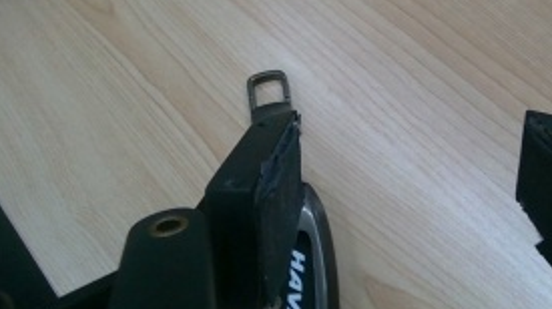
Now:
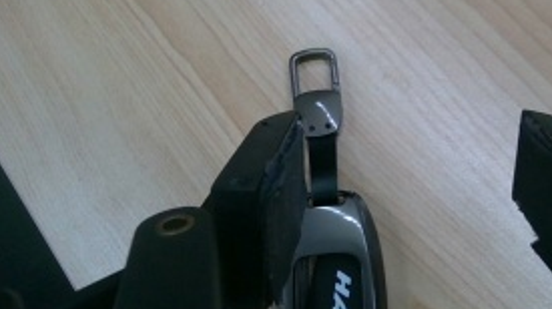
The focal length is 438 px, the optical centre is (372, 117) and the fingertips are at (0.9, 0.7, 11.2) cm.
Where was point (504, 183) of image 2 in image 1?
[437, 170]
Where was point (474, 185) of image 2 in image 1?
[411, 172]
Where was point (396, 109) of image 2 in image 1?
[340, 115]
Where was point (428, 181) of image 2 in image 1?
[370, 171]
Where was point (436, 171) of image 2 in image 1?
[377, 163]
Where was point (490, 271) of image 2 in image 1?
[430, 243]
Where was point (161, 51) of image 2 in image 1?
[137, 84]
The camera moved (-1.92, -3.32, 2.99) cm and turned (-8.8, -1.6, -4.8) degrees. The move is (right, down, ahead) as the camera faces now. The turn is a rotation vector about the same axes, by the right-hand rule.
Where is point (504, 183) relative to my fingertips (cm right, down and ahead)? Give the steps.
In image 1: (437, 170)
Lens distortion: small
Corrected for the turn = (437, 170) rotated by (8.8, 1.6, 4.8) degrees = (447, 108)
Disparity in y = 108 - 183 = -75 px
Pixels from centre = 108 - 117 = -9 px
Depth = (focal length · move down - pixels from centre · move ahead) / disparity = (438 · (-3.32) - (-9) · 2.99) / (-75) = (-1454.16 - (-26.91)) / (-75) = -1427.25 / (-75) = 19.0 cm
Right of the camera = (x - centre x) · depth / focal length = (504 - 372) · 19.0 / 438 = 5.7 cm
Down from the camera = (y - centre y) · depth / focal length = (183 - 117) · 19.0 / 438 = 2.9 cm
From the fingertips = (right, down, depth) - fingertips = (5.7, 2.9, 19.0) - (0.9, 0.7, 11.2) = (4.8, 2.2, 7.8) cm
Between the fingers? no
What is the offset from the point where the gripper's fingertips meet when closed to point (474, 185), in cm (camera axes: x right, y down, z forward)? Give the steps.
In image 1: (411, 172)
Lens distortion: small
Corrected for the turn = (411, 172) rotated by (8.8, 1.6, 4.8) degrees = (421, 108)
Disparity in y = 108 - 185 = -77 px
Pixels from centre = 108 - 117 = -9 px
Depth = (focal length · move down - pixels from centre · move ahead) / disparity = (438 · (-3.32) - (-9) · 2.99) / (-77) = (-1454.16 - (-26.91)) / (-77) = -1427.25 / (-77) = 18.5 cm
Right of the camera = (x - centre x) · depth / focal length = (474 - 372) · 18.5 / 438 = 4.3 cm
Down from the camera = (y - centre y) · depth / focal length = (185 - 117) · 18.5 / 438 = 2.9 cm
From the fingertips = (right, down, depth) - fingertips = (4.3, 2.9, 18.5) - (0.9, 0.7, 11.2) = (3.4, 2.2, 7.3) cm
Between the fingers? no
